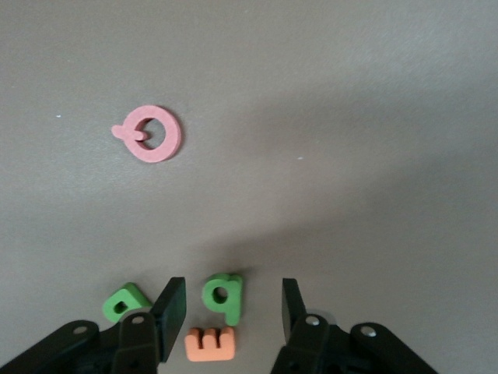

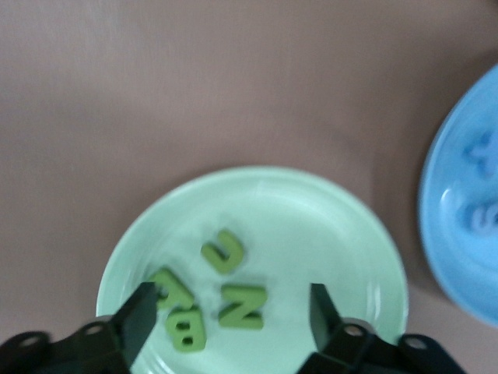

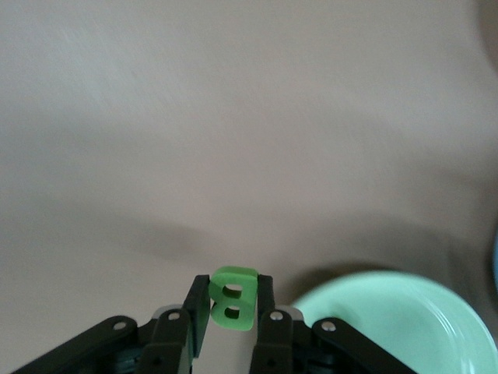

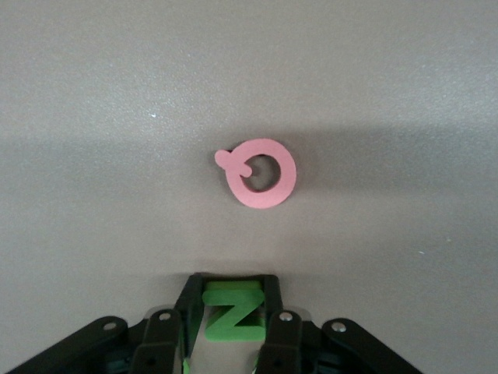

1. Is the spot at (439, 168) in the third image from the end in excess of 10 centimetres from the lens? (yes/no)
yes
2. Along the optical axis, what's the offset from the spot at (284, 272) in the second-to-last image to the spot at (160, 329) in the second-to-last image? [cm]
-14.5 centimetres
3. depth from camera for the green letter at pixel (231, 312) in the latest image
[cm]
15.0 centimetres
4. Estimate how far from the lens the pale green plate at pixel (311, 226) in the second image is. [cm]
20.3 centimetres
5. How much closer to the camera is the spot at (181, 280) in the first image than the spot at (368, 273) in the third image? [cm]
10.1 centimetres
